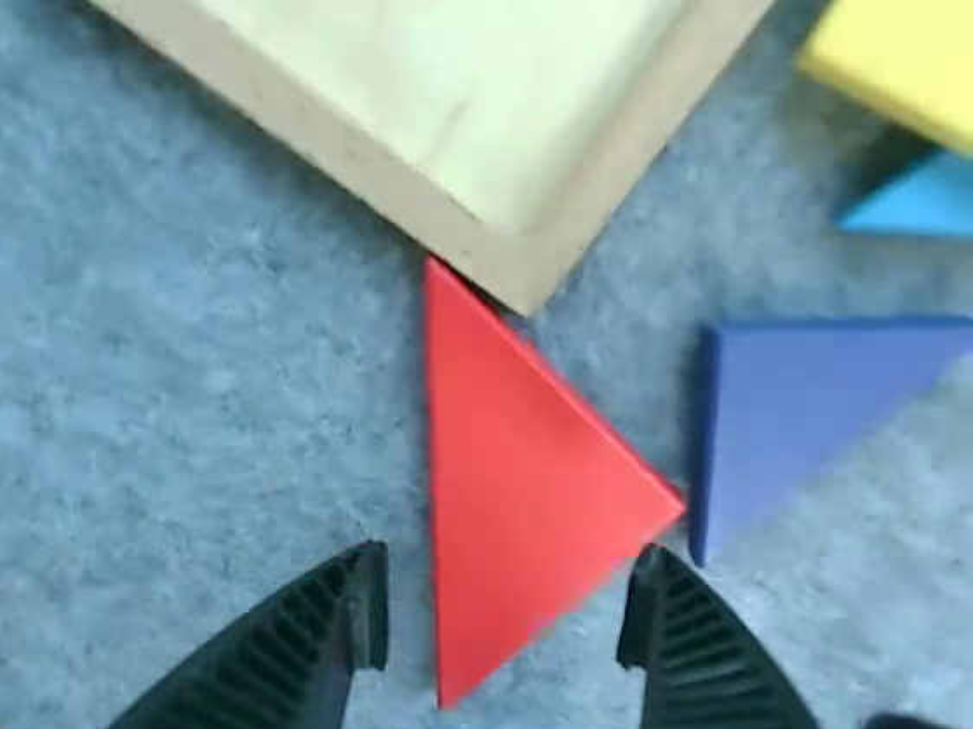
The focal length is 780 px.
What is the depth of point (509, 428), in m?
0.15
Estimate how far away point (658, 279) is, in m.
0.15
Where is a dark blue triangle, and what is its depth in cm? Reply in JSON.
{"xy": [799, 409], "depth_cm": 14.9}
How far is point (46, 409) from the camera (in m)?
0.16
